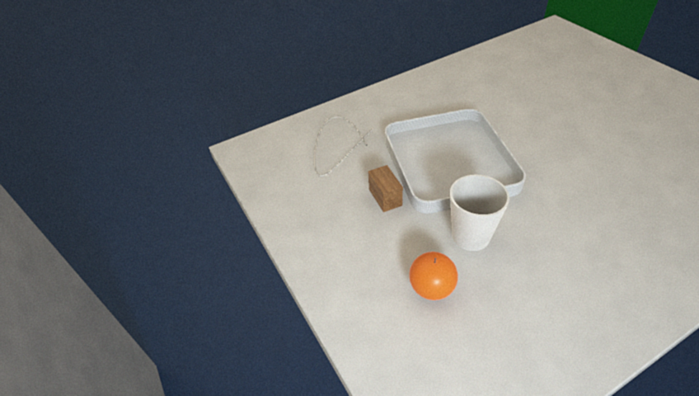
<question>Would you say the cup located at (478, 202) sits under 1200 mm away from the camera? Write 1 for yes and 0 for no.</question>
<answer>1</answer>
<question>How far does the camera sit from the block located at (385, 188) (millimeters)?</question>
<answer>777 mm</answer>
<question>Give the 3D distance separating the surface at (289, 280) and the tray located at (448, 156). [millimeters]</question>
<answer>395 mm</answer>
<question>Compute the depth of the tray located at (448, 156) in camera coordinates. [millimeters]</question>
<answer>890 mm</answer>
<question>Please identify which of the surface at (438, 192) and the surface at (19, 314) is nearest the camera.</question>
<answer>The surface at (19, 314)</answer>
